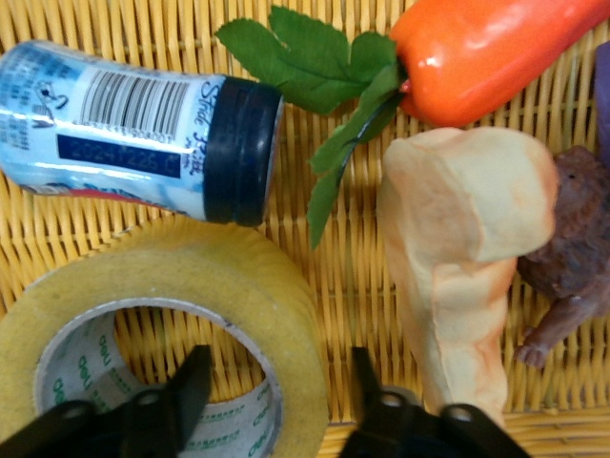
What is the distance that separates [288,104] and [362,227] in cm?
5.9

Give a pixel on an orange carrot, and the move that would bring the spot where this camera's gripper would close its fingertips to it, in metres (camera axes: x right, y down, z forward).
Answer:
(476, 57), offset (0.061, -0.111, -0.055)

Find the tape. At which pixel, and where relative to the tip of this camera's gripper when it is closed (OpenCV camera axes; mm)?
(191, 277), offset (-24, -46, -54)

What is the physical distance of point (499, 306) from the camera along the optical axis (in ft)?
0.404

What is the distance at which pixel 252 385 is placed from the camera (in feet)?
0.580

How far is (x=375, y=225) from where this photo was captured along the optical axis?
0.516ft

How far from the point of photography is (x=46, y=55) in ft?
0.343

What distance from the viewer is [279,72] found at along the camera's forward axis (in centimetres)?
12.6

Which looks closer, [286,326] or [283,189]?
[286,326]

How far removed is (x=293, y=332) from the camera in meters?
0.116

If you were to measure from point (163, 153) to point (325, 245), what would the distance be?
0.259ft

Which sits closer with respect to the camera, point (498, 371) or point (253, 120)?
point (253, 120)

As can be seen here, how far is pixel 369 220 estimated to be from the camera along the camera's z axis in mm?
155

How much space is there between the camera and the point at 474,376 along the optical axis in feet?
0.408

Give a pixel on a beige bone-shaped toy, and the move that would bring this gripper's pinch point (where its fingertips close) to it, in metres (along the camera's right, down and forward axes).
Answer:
(457,248), offset (0.045, -0.056, -0.081)

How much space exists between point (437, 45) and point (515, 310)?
11.7 centimetres

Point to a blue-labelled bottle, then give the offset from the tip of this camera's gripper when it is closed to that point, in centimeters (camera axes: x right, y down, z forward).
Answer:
(125, 134), offset (-4.0, -8.7, -6.2)

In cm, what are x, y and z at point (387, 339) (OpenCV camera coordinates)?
(3.7, 5.0, 17.1)

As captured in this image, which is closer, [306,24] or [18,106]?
[18,106]

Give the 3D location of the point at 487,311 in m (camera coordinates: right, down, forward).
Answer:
(0.059, 0.026, 0.120)

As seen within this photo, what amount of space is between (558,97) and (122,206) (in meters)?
0.181
